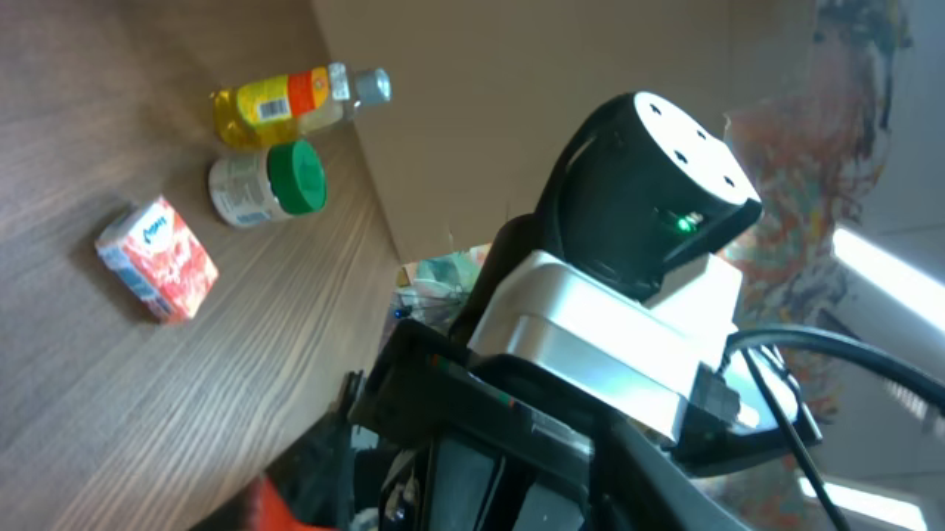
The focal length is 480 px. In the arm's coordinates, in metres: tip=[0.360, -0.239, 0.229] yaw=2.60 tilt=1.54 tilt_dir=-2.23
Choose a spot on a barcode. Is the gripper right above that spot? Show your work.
Barcode: pixel (273, 109)
Going straight down, the gripper lands at: (468, 436)
Gap right in the image ≈ -0.009 m
Gap up in the image ≈ 0.386 m
Image right, in the arm's axes = (cos(yaw), sin(yaw)) = (cos(2.60), sin(2.60)) = (-0.857, 0.516)
Image up, in the arm's axes = (-sin(yaw), cos(yaw)) = (-0.516, -0.857)
Move = gap right × image right + gap up × image up = -0.009 × (-0.857, 0.516) + 0.386 × (-0.516, -0.857) = (-0.191, -0.335) m
Goal = tip + move = (0.360, -0.239) + (-0.191, -0.335) = (0.169, -0.574) m
Distance to move = √((-0.191)² + (-0.335)²) = 0.386 m
Lined up (within 0.02 m)? 0.386 ≥ 0.02, so no
